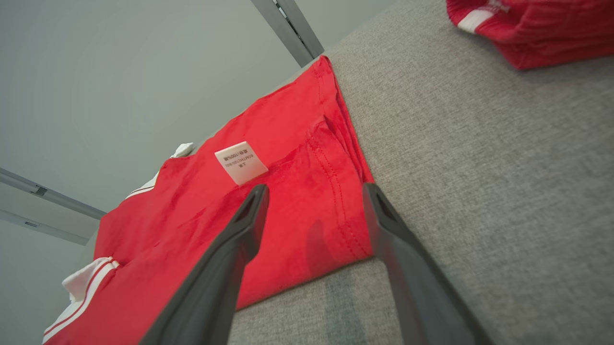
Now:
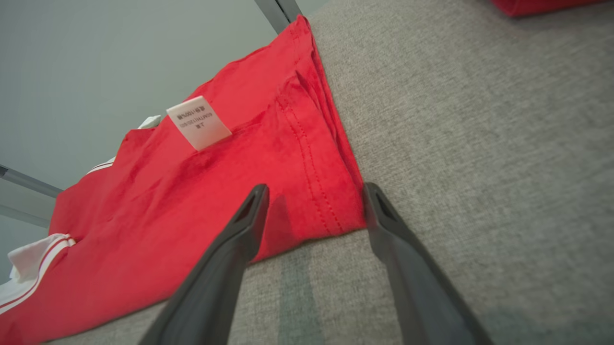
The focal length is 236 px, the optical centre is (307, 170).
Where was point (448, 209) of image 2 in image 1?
[466, 246]
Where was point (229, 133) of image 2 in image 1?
[266, 169]
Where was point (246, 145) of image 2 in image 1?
[280, 179]
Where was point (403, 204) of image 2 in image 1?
[426, 240]
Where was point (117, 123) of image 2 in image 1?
[147, 146]
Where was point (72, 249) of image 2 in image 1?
[119, 272]
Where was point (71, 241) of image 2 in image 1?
[115, 263]
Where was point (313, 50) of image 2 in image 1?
[337, 91]
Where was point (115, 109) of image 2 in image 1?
[146, 133]
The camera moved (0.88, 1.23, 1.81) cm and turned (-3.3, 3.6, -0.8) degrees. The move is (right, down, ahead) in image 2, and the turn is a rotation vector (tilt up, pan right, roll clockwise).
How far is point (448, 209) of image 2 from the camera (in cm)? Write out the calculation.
In image 1: (466, 246)
Lens distortion: small
Without the rotation = (466, 246) rotated by (3.3, -3.6, 0.8) degrees = (442, 231)
Disparity in y = 231 - 209 = 22 px
Pixels from centre = 231 - 170 = 61 px
Depth = (focal length * move down - pixels from centre * move ahead) / disparity = (236 * 1.23 - 61 * 1.81) / 22 = (290.28 - 110.41) / 22 = 179.87 / 22 = 8.2 cm
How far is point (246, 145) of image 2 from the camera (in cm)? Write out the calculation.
In image 1: (280, 179)
Lens distortion: small
Without the rotation = (280, 179) rotated by (3.3, -3.6, 0.8) degrees = (265, 165)
Disparity in y = 165 - 145 = 20 px
Pixels from centre = 165 - 170 = -5 px
Depth = (focal length * move down - pixels from centre * move ahead) / disparity = (236 * 1.23 - (-5) * 1.81) / 20 = (290.28 - (-9.05)) / 20 = 299.33 / 20 = 15.0 cm
